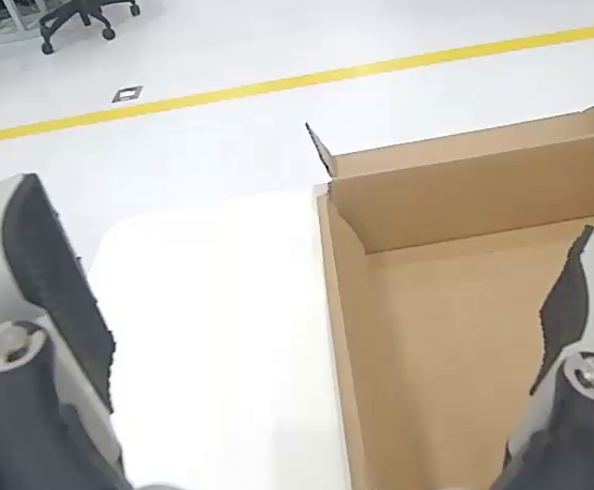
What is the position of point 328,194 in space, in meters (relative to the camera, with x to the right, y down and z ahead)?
(0.024, -0.039, 0.386)

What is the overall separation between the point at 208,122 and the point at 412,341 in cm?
177.7

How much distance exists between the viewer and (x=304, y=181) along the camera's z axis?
1.636m

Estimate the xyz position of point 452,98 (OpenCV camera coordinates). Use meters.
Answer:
(0.566, -0.530, 1.811)

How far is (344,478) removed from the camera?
0.308 meters

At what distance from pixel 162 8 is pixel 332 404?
3217 millimetres

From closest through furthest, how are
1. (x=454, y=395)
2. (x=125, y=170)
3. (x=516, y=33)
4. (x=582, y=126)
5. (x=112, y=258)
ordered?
(x=454, y=395) < (x=112, y=258) < (x=582, y=126) < (x=125, y=170) < (x=516, y=33)

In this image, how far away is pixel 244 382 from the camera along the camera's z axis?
36.4 centimetres

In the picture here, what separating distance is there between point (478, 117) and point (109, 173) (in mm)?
1337

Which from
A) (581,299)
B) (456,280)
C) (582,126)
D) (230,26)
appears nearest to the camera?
(581,299)

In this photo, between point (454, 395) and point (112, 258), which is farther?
point (112, 258)

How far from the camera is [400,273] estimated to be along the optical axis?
1.278 ft

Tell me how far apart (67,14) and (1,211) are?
3.428 m

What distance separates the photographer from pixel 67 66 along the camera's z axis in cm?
265.6

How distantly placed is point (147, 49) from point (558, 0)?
6.643 feet

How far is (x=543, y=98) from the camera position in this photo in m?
1.722

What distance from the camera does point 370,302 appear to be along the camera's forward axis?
0.348 metres

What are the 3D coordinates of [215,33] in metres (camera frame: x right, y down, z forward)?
(-0.424, -1.100, 2.585)

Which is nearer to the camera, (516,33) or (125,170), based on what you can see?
(125,170)

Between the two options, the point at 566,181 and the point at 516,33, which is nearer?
the point at 566,181

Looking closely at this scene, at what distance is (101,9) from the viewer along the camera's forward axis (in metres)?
2.992

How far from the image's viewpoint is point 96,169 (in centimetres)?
190.8

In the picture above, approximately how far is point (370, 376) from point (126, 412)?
0.596ft
